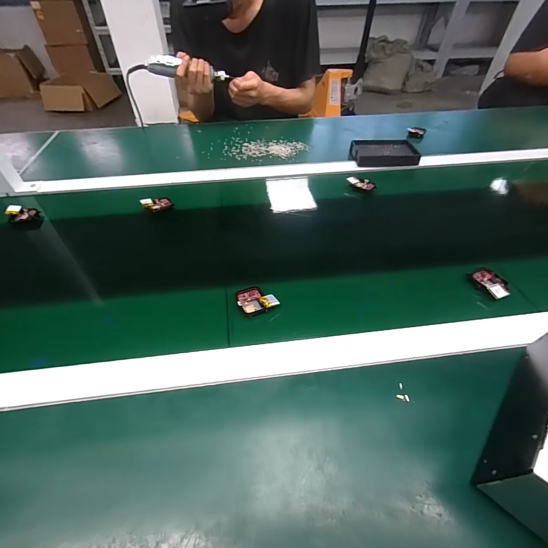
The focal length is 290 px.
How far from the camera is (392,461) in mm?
271

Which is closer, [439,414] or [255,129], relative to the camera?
[439,414]

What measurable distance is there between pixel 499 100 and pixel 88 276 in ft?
5.199

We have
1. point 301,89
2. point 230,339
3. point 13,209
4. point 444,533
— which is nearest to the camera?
point 444,533

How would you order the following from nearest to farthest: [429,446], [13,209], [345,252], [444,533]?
[444,533]
[429,446]
[13,209]
[345,252]

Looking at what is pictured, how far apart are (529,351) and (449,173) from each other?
1.628 metres

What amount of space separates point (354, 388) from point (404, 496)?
99 mm

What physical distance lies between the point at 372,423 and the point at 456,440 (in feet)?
0.258

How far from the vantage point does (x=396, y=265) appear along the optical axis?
71.6 cm

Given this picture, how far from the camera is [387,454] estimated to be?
274mm

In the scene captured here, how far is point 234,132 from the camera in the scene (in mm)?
814

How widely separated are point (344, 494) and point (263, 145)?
727 millimetres

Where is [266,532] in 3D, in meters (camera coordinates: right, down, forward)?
(-0.006, 0.213, 0.231)

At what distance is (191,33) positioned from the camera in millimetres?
873

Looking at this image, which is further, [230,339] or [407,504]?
[230,339]

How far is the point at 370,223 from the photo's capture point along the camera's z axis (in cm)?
74.8

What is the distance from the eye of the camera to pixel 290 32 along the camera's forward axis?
0.904 metres

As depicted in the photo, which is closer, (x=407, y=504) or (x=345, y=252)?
(x=407, y=504)

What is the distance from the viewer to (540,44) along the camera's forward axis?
1.052 m

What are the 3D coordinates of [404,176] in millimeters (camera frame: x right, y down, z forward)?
(310, -231, 719)

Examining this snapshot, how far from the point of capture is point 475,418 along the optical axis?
0.977 feet

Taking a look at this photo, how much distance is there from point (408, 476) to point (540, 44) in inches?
57.58

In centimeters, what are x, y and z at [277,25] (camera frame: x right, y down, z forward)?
(0.9, -73.1, 89.3)
